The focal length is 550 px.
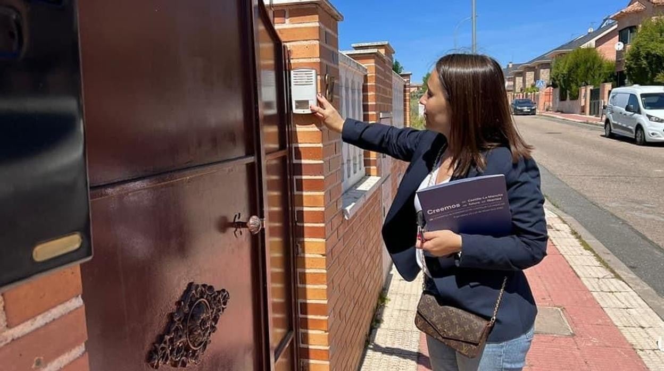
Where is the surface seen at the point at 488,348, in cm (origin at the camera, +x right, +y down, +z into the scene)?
(59, 61, 209)

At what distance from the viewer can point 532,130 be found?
2745 centimetres

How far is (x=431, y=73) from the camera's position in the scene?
211 centimetres

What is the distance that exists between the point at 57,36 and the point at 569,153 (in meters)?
18.4

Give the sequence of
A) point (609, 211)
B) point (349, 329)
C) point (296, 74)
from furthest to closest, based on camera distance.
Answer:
point (609, 211) > point (349, 329) > point (296, 74)

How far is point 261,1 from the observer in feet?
7.20

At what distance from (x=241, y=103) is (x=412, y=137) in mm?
896

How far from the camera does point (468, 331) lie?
2031mm

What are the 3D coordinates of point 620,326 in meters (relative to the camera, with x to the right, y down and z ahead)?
(2.35, 1.15, 4.52)

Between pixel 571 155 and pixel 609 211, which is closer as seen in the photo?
pixel 609 211

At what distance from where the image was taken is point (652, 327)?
14.7ft

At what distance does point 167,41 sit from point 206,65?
0.23 m

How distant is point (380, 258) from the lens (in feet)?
16.9

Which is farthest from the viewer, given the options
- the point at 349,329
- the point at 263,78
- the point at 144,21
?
the point at 349,329

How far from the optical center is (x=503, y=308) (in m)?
2.05

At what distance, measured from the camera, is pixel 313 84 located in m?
2.52

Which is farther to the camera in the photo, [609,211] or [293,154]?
[609,211]

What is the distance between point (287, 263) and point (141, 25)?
4.74ft

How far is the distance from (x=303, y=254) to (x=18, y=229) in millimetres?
2008

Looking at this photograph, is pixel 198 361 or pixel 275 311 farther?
pixel 275 311

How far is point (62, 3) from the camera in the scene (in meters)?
0.79

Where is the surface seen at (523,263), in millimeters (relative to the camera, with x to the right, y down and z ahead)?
(678, 276, 1961)

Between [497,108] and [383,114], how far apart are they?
126 inches
